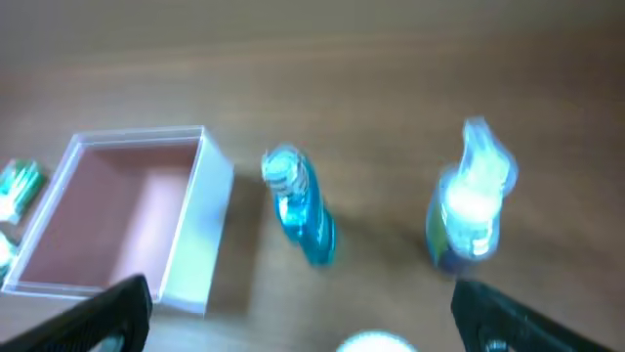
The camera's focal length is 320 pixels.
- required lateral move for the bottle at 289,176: Left
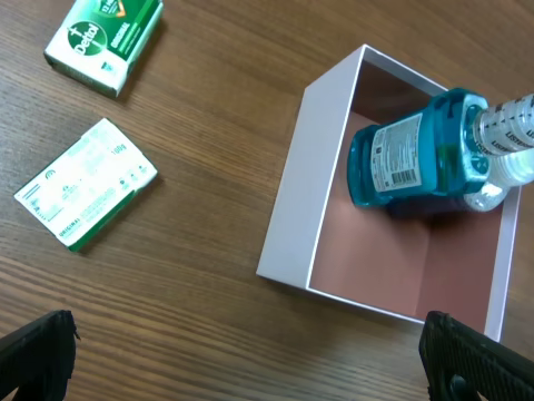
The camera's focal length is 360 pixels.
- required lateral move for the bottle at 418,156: Right
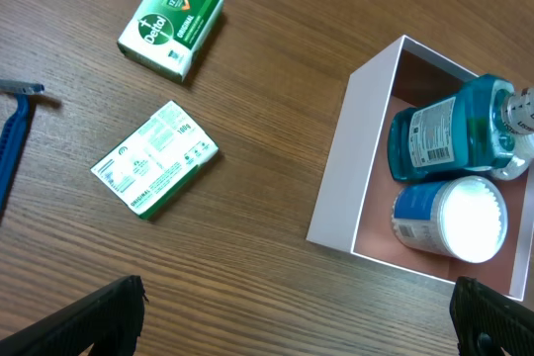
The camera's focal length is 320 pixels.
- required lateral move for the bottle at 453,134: Right
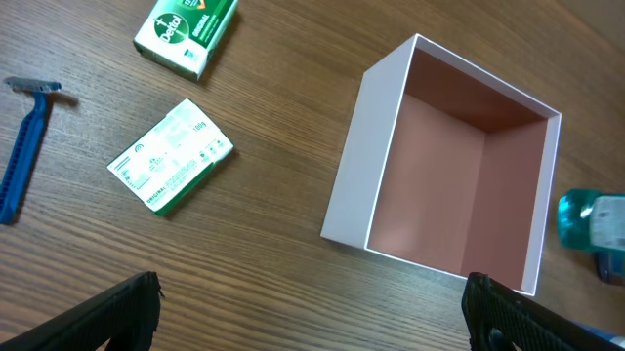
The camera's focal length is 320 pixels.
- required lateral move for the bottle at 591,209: Right
